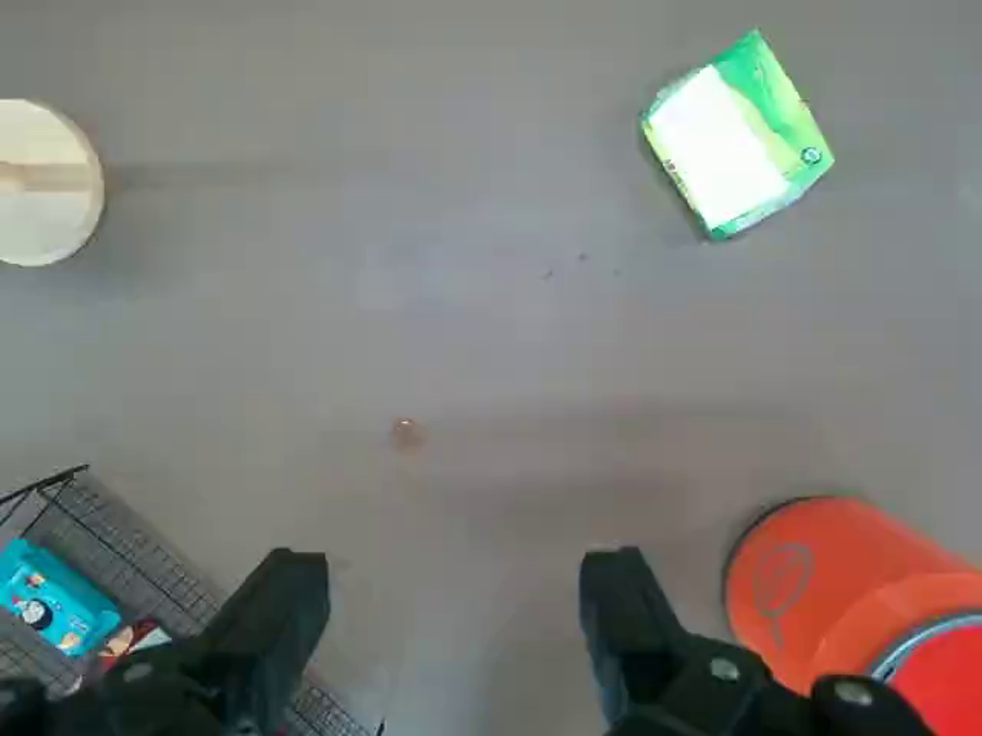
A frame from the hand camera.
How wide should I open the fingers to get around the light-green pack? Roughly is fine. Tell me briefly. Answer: The breadth of the light-green pack is about 12 centimeters.
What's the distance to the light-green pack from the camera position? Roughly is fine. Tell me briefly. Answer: Looking through the camera, the light-green pack is about 46 centimeters away.
